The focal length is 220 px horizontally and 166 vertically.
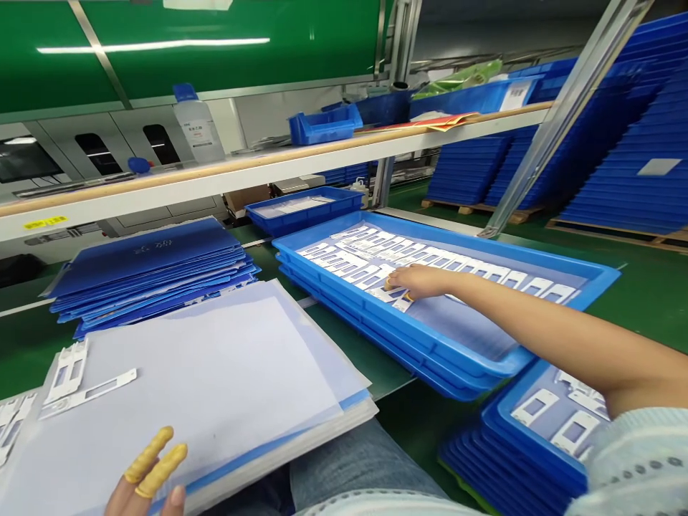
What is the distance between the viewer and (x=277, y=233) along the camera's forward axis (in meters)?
1.038

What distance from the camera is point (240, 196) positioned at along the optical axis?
1239mm

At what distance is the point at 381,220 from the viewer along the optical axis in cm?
79.6

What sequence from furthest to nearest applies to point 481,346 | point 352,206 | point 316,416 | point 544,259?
point 352,206
point 544,259
point 481,346
point 316,416

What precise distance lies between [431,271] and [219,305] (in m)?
0.442

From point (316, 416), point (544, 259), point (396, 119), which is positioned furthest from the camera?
point (396, 119)

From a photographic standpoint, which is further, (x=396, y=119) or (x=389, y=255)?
(x=396, y=119)

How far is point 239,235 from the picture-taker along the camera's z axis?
1.462m

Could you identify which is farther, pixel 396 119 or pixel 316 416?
pixel 396 119

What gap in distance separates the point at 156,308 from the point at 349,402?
0.549 m

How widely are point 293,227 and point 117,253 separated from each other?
725mm

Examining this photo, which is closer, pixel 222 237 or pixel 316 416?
pixel 316 416

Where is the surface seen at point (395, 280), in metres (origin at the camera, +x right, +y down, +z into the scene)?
(0.093, 0.059, 0.495)

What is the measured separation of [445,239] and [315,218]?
603 mm

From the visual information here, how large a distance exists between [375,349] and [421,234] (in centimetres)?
43.9

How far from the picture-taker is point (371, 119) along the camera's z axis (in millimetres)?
803

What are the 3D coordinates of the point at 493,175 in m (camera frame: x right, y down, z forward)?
(1.373, -1.072, 2.732)

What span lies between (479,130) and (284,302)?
70.7 centimetres

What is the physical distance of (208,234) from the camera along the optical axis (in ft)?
2.145

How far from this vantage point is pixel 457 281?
427 millimetres

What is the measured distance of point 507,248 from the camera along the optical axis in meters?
0.626

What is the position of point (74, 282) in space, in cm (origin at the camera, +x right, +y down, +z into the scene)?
(-69.6, 8.6, 40.9)

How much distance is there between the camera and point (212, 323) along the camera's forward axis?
41.4 cm
